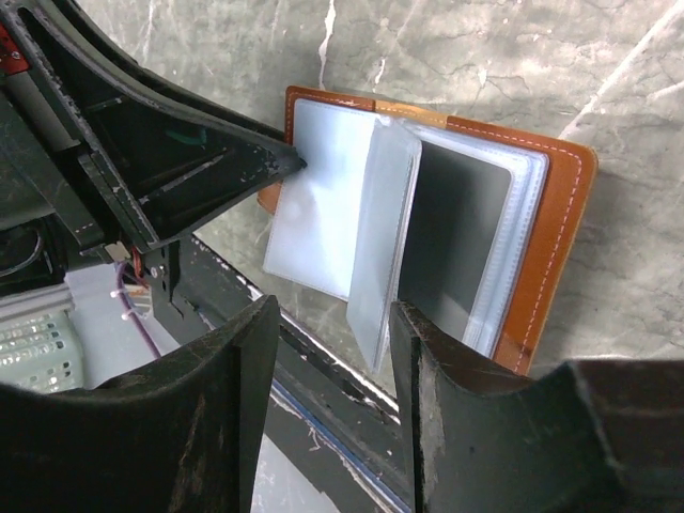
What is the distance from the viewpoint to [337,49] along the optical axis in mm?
197

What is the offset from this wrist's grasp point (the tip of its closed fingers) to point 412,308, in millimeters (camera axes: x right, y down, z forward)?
(22, 0, -19)

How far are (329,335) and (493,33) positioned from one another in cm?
17.6

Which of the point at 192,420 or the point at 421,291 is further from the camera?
the point at 421,291

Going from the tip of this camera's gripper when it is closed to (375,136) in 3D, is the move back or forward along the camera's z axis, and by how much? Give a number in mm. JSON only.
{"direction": "forward", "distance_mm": 29}

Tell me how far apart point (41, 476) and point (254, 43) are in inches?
9.43

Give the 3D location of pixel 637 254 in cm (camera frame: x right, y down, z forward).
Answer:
(9.3, 0.0, 13.5)

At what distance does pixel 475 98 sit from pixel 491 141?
0.03 m

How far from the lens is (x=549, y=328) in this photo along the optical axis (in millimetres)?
160

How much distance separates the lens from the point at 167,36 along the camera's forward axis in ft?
0.97

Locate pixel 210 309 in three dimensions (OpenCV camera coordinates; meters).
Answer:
(-0.116, 0.046, 0.347)

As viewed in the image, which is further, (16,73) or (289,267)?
(289,267)

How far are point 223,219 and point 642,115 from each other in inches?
9.95

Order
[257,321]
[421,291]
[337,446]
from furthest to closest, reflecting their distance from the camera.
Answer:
[337,446]
[421,291]
[257,321]

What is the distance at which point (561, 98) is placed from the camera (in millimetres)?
139

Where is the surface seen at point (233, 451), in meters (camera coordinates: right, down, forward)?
(-0.027, 0.045, 0.095)

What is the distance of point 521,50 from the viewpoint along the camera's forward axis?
143 mm

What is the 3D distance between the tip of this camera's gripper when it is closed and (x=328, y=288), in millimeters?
73

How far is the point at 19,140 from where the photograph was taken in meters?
0.14

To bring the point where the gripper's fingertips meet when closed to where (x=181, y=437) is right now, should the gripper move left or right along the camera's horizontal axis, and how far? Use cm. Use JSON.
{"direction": "left", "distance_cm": 2.4}

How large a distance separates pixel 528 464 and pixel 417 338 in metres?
0.06

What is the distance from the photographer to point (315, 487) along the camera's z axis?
11.66 inches

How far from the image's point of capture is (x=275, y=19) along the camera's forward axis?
0.22 m

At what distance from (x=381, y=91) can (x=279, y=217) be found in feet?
0.27

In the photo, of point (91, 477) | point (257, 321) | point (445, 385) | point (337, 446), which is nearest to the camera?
point (91, 477)

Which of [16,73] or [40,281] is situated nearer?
[16,73]

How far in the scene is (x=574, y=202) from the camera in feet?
0.42
